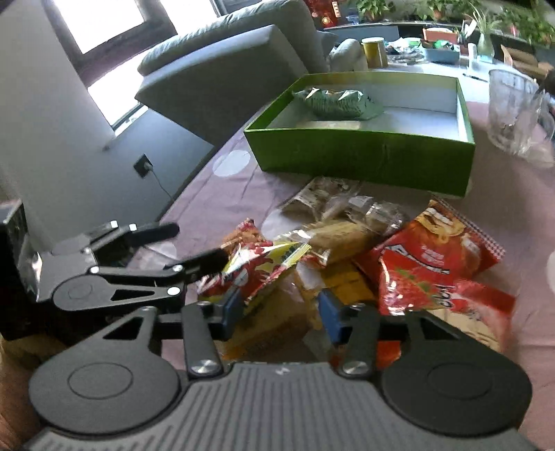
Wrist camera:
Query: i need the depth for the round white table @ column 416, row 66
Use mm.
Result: about 714 millimetres
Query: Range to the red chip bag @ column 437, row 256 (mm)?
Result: about 168 millimetres
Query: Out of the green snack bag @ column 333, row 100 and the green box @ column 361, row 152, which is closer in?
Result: the green box
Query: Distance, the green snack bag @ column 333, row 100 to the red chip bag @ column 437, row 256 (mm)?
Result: about 267 millimetres
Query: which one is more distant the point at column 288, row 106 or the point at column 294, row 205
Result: the point at column 288, row 106
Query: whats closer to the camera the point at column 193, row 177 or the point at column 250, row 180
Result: the point at column 250, row 180
